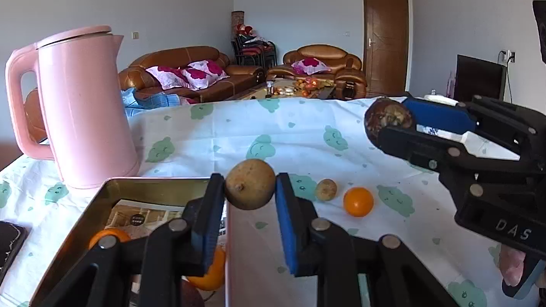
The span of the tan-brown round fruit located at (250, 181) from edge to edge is 2.4 cm.
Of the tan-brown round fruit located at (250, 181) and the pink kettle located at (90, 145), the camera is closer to the tan-brown round fruit.
